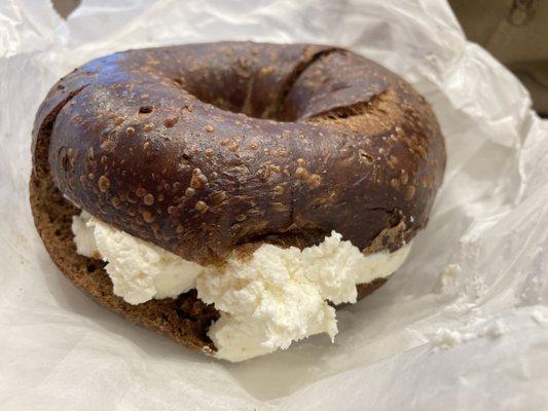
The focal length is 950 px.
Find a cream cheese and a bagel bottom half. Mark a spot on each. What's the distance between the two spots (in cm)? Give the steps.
Cream cheese: at (245, 286), depth ≈ 24.5 cm
Bagel bottom half: at (100, 285), depth ≈ 26.5 cm
Gap in the image plane ≈ 4.1 cm
Depth gap = 26.5 - 24.5 = 2.0 cm
Straight-line distance = √(gap in the image plane² + depth gap²) = √(4.1² + 2.0²) = 4.6 cm
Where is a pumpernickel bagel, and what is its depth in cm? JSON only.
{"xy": [231, 159], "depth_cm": 24.0}
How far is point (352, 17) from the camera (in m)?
0.351
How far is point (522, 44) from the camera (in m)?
0.372
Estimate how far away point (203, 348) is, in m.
0.261
